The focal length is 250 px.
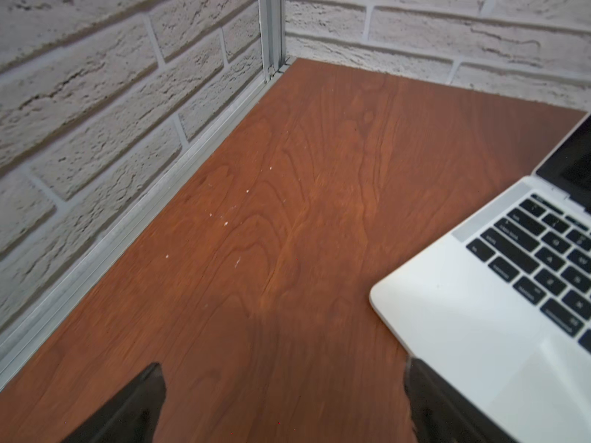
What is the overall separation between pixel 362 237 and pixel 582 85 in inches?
15.36

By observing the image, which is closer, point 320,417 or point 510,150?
point 320,417

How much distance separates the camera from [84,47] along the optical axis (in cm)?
19.5

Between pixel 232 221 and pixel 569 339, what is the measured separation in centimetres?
25.4

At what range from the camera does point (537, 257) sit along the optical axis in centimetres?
19.8

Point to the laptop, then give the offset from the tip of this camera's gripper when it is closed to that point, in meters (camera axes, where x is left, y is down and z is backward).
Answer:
(495, 318), offset (-0.140, 0.010, -0.079)

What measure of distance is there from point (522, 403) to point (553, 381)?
26 millimetres

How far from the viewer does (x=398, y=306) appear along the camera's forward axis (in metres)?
0.177

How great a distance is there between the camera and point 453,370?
0.509 feet

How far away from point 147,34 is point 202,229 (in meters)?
0.185

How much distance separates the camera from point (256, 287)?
19.0 centimetres

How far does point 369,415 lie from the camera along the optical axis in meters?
0.144

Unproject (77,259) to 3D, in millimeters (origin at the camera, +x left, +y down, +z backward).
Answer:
(218, 36, -239)

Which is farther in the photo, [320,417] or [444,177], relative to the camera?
[444,177]

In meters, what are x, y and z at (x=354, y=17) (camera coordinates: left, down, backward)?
(-0.091, -0.299, -0.399)

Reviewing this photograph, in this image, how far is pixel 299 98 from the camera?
0.354 meters

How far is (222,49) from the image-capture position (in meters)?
0.338

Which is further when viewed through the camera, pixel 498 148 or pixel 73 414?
pixel 498 148
